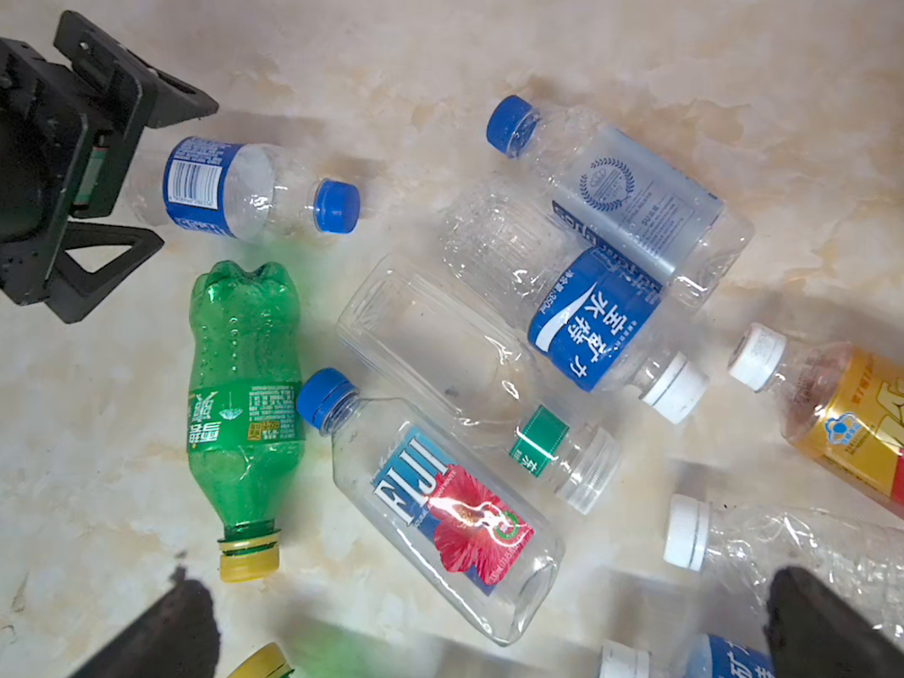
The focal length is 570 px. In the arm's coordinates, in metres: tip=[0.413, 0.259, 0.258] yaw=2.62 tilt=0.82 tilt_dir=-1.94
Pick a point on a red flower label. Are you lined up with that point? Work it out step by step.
Red flower label: pixel (482, 537)
Where the gripper would land if lowered vertically: (548, 528)
Offset right in the picture: about -0.032 m
Offset up in the picture: about -0.003 m
Picture right, in the arm's axes = (cos(yaw), sin(yaw)) = (cos(2.62), sin(2.62)) = (-0.867, 0.498)
Picture up, in the arm's axes = (-sin(yaw), cos(yaw)) = (-0.498, -0.867)
Move = offset right * picture right + offset up * picture up = -0.032 * (-0.867, 0.498) + (-0.003) * (-0.498, -0.867) = (0.029, -0.013) m
Target = tip + move = (0.413, 0.259) + (0.029, -0.013) = (0.442, 0.246) m
Length of the move = sqrt(0.029^2 + (-0.013)^2) = 0.032 m
Lined up (within 0.02 m)? 0.032 >= 0.02, so no
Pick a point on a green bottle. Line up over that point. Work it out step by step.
Green bottle: pixel (245, 435)
Where the gripper would land if lowered vertically: (548, 528)
Offset right in the picture: about -0.157 m
Offset up in the picture: about 0.044 m
Picture right, in the arm's axes = (cos(yaw), sin(yaw)) = (cos(2.62), sin(2.62)) = (-0.867, 0.498)
Picture up, in the arm's axes = (-sin(yaw), cos(yaw)) = (-0.498, -0.867)
Move = offset right * picture right + offset up * picture up = -0.157 * (-0.867, 0.498) + 0.044 * (-0.498, -0.867) = (0.114, -0.116) m
Target = tip + move = (0.413, 0.259) + (0.114, -0.116) = (0.527, 0.143) m
Length of the move = sqrt(0.114^2 + (-0.116)^2) = 0.163 m
Lined up already (within 0.02 m)? 0.163 >= 0.02, so no
